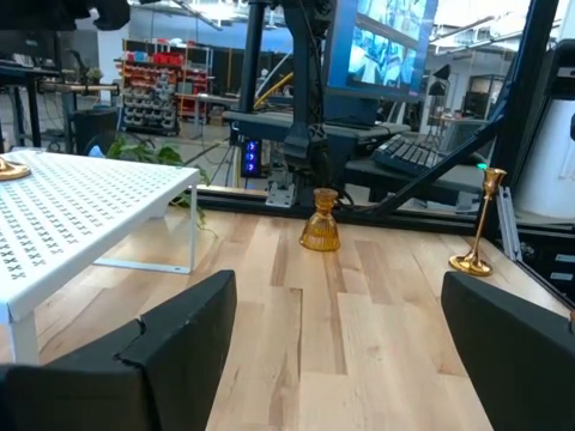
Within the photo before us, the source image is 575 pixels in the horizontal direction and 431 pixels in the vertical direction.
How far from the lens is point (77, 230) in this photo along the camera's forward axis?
284 mm

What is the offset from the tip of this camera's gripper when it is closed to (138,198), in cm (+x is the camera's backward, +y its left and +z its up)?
(-25.6, 15.3, 3.6)

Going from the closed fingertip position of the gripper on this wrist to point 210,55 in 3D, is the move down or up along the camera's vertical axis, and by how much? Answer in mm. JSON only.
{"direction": "up", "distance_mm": 1405}

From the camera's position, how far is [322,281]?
1.750 ft

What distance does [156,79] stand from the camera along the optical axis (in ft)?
11.04

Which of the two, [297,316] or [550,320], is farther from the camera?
[297,316]

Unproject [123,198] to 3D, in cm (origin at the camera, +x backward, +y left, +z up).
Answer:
(-36.1, 14.9, 1.6)

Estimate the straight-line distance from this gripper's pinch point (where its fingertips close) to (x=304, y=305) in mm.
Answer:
379

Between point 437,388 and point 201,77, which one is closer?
point 437,388

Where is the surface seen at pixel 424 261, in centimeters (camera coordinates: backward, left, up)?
(-61.6, -22.2, -7.5)

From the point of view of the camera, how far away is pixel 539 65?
66.0cm

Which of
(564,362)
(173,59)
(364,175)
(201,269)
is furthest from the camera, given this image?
(173,59)

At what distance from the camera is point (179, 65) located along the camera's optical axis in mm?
3393

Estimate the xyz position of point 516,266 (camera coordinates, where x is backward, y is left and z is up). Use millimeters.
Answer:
(-630, -386, -86)

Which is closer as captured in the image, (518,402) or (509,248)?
(518,402)

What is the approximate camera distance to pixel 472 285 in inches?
3.58

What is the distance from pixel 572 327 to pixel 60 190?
1.282 ft

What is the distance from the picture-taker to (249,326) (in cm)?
43.0

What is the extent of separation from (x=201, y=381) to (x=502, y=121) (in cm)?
77.5

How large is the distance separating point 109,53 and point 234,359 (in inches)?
141.80

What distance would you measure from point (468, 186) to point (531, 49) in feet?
0.97

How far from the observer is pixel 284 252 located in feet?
1.98

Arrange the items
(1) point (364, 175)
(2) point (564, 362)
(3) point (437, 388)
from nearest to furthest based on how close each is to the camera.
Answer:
(2) point (564, 362)
(3) point (437, 388)
(1) point (364, 175)

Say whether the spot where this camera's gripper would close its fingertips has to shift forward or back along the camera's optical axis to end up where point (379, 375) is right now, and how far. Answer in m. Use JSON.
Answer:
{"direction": "forward", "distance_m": 0.265}

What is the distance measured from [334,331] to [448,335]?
137 millimetres

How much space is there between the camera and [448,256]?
0.64 m

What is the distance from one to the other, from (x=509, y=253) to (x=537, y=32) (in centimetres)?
38.3
